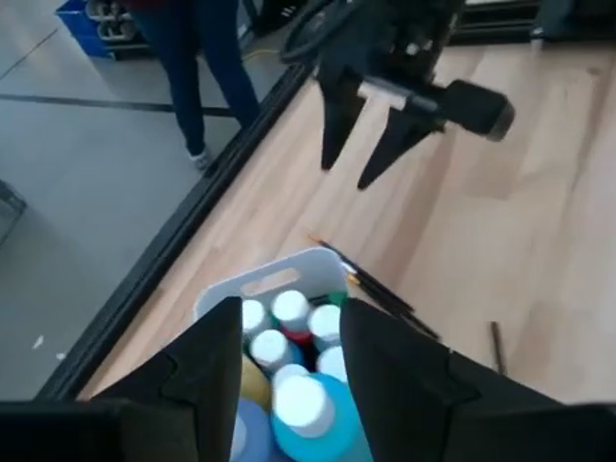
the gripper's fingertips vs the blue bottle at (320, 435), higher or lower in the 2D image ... higher
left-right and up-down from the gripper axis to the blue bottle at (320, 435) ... 0.025 metres to the right and 0.116 metres down
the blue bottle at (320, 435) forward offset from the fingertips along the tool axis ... 0.082 metres
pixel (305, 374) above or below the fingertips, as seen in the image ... below
